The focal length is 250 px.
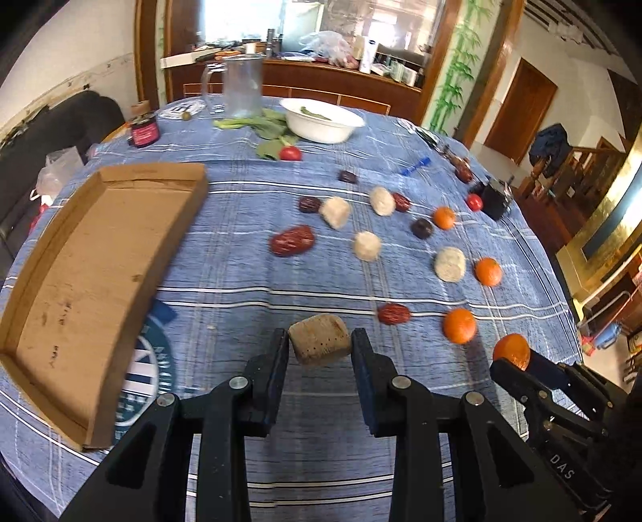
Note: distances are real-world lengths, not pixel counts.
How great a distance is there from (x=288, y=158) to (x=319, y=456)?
0.345 metres

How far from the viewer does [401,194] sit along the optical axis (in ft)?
1.077

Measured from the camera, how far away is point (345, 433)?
0.484 feet

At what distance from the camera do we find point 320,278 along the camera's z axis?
0.227 metres

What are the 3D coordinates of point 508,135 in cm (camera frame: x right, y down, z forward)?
(351.3, -250.6, 307.0)

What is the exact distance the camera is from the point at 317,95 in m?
0.799

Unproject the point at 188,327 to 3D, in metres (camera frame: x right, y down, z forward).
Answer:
(-0.106, 0.047, 0.176)

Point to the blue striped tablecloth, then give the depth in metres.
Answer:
(241, 289), 0.205 metres

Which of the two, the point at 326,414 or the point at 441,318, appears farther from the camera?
the point at 441,318

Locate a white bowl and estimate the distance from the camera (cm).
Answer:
(321, 121), 33.3 cm

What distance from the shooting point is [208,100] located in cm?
37.7

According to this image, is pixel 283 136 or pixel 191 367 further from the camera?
pixel 283 136

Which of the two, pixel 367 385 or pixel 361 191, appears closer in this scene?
pixel 367 385

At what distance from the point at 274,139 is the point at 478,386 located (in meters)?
0.448

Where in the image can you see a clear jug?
[241, 86]

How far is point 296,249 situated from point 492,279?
0.231 meters

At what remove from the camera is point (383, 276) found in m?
0.240

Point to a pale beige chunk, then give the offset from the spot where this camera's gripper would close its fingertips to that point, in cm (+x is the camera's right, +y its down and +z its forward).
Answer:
(320, 339), offset (0.0, -0.3, -2.1)

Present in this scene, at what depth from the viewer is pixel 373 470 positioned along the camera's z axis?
0.131m

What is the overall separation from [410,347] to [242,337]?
14.0 centimetres

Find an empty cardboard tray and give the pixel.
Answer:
(100, 257)

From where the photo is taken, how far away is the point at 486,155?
10.059 ft
